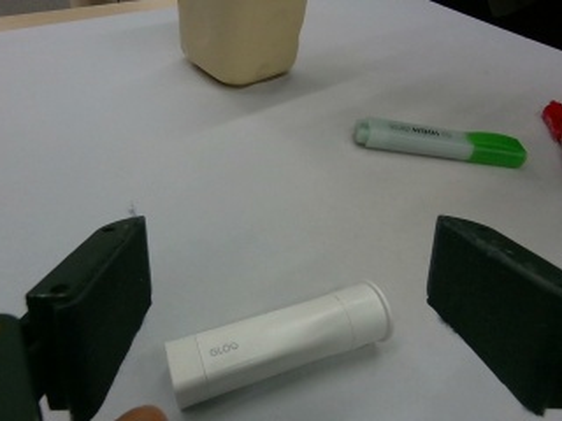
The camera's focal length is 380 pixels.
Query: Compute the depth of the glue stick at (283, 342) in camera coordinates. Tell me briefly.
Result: Depth: 0.139 meters.
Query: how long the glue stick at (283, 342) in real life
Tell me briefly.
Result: 0.086 meters end to end.
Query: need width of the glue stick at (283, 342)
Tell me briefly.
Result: The glue stick at (283, 342): about 0.022 meters.
